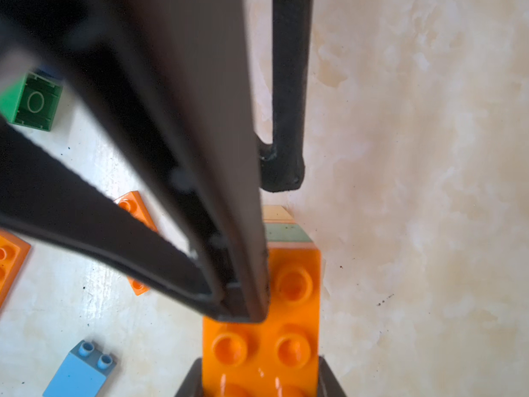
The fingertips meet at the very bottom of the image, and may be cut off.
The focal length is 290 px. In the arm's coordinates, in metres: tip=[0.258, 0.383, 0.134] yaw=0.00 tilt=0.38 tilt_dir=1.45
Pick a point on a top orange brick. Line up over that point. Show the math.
Top orange brick: at (261, 386)
Spot straight below the gripper: (257, 375)
Offset right in the picture ≈ 0.000 m
Offset up in the picture ≈ 0.011 m (measured parallel to the ground, though from here the point appears below the landing spot)
Picture right, in the arm's axes = (cos(yaw), sin(yaw)) = (cos(0.00), sin(0.00)) = (1.000, 0.000)
Picture up, in the arm's axes = (-sin(yaw), cos(yaw)) = (0.000, 1.000)
Move = offset right * picture right + offset up * picture up = 0.000 * (1.000, 0.000) + 0.011 * (0.000, 1.000) = (0.000, 0.011) m
New position = tip + move = (0.258, 0.383) + (0.000, 0.011) = (0.258, 0.394) m
Distance to move = sqrt(0.000^2 + 0.011^2) = 0.011 m
Already lined up (within 0.02 m)? 0.011 < 0.02, so yes
